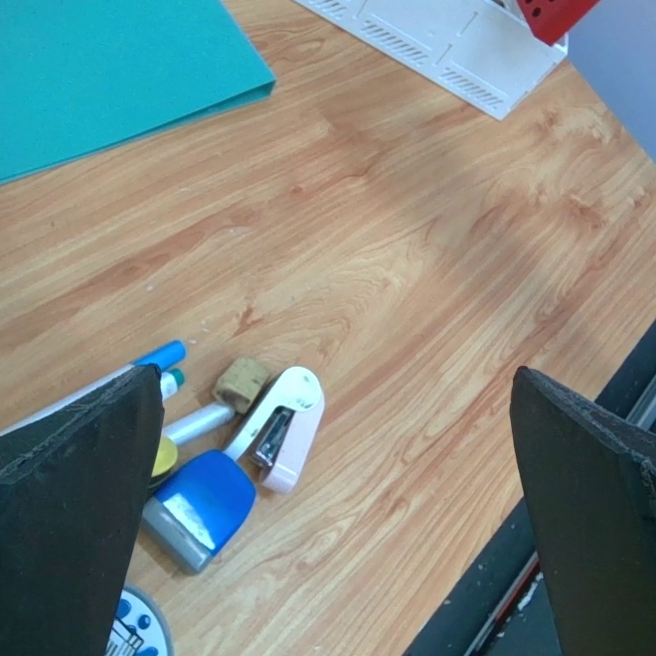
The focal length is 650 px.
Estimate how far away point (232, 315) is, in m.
0.394
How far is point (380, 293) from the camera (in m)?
0.451
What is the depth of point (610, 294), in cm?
56.4
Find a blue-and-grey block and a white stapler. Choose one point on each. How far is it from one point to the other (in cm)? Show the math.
Blue-and-grey block: pixel (201, 496), depth: about 31.8 cm
White stapler: pixel (279, 426), depth: about 35.6 cm
Gap across the image: about 4.5 cm
Depth gap = 35.6 - 31.8 = 3.8 cm
Distance = sqrt(gap across the image^2 + depth gap^2) = sqrt(4.5^2 + 3.8^2) = 5.9 cm
